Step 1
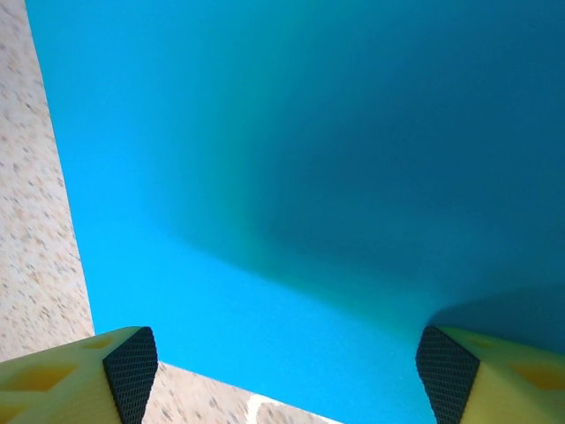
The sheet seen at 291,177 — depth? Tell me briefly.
Looks like 9.8 cm.

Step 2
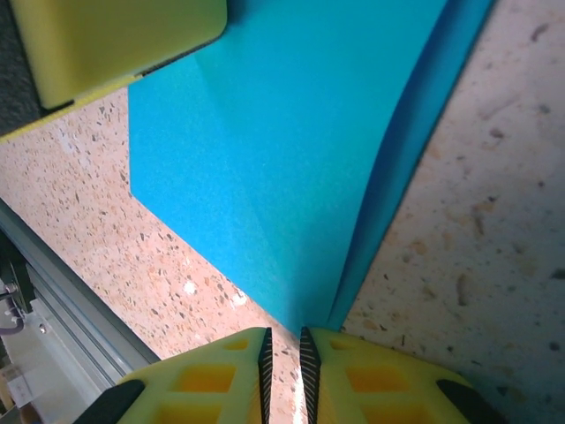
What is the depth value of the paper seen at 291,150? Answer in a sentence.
The camera is 7.7 cm from the paper seen at 291,150.

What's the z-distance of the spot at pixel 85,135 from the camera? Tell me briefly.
Around 14.6 cm.

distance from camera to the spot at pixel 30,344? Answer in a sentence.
It's 43.1 cm away.

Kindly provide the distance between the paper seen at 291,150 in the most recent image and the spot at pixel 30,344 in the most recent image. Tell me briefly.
50.9 cm or so.

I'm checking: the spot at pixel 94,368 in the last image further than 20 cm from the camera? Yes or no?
yes

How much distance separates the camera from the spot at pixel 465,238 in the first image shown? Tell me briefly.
Approximately 8.1 cm.

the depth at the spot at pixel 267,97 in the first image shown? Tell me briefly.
About 9.5 cm from the camera.

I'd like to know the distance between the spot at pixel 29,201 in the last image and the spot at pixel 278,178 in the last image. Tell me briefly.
Estimated: 23.7 cm.

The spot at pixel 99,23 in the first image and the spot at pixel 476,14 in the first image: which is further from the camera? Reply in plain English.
Looks like the spot at pixel 99,23 in the first image.

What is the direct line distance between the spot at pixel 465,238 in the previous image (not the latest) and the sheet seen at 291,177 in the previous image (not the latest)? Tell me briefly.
Close to 4.7 cm.

